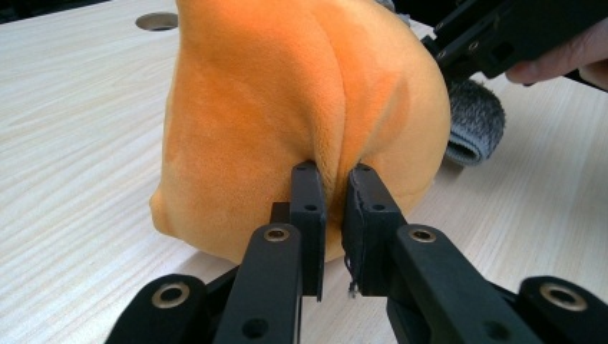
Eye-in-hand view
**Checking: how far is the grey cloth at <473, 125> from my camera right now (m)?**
approx. 0.179 m

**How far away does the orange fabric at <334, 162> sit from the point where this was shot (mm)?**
approx. 93 mm

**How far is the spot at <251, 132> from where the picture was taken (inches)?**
approx. 3.8 in

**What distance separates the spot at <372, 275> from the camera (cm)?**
approx. 7.9 cm

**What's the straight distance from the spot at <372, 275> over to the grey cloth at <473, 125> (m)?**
approx. 0.140 m

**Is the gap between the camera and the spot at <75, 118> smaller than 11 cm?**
no

